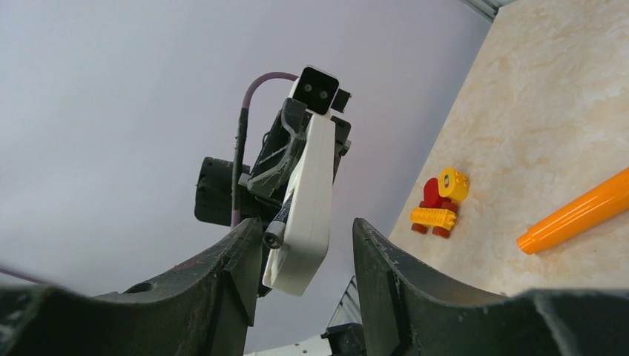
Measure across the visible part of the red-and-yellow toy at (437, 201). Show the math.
Physical size ≈ 6.8 cm
Endpoints: (423, 195), (457, 210)
Size in pixels = √((457 − 423)² + (210 − 195)²) = 37 px
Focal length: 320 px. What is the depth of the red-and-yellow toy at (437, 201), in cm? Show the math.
Distance = focal length × physical size / size in pixels = 320 × 6.8 / 37 = 58.8 cm
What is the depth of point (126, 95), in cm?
63.0
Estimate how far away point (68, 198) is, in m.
0.632
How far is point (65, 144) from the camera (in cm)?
61.8
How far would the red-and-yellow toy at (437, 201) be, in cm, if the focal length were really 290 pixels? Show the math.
Distance = focal length × physical size / size in pixels = 290 × 6.8 / 37 = 53.3 cm
